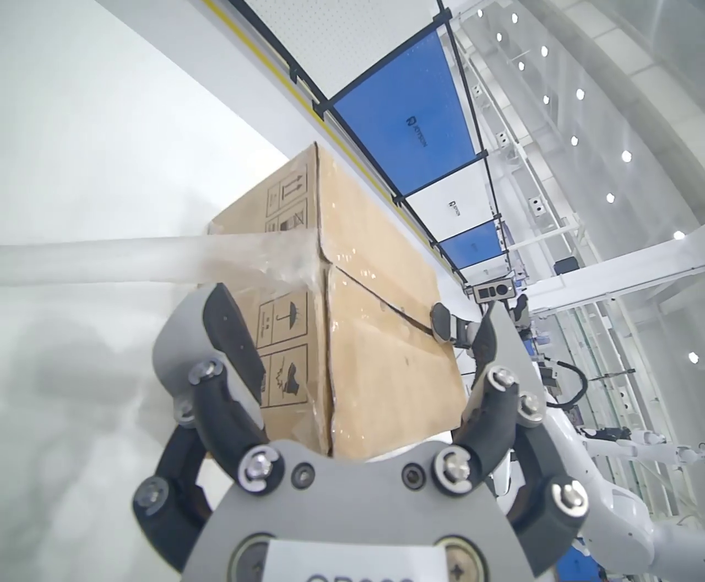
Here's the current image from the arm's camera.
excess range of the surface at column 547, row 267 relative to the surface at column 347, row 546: 6.48 meters
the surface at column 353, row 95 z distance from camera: 2.09 meters
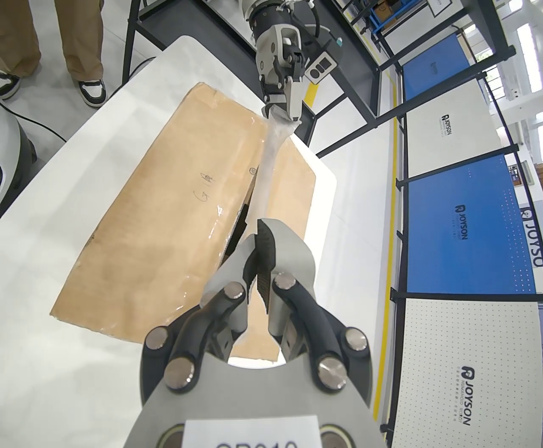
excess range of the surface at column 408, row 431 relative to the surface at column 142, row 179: 1.24 meters
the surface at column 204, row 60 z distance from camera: 0.48 meters
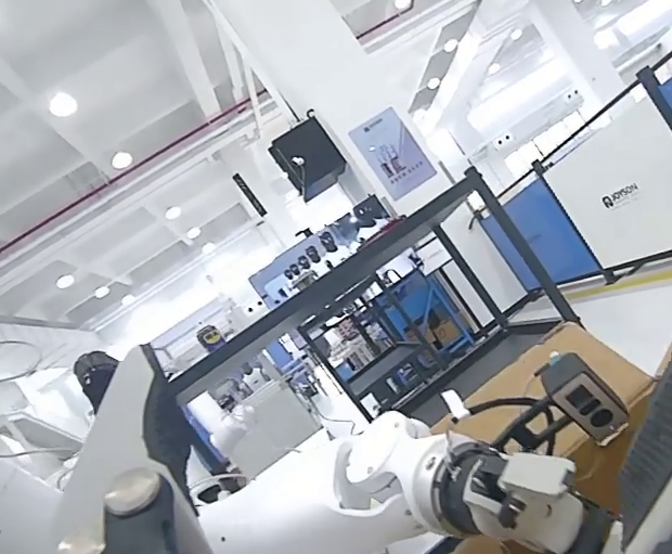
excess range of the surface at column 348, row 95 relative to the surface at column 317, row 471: 3.62 meters
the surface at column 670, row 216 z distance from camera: 2.85 meters
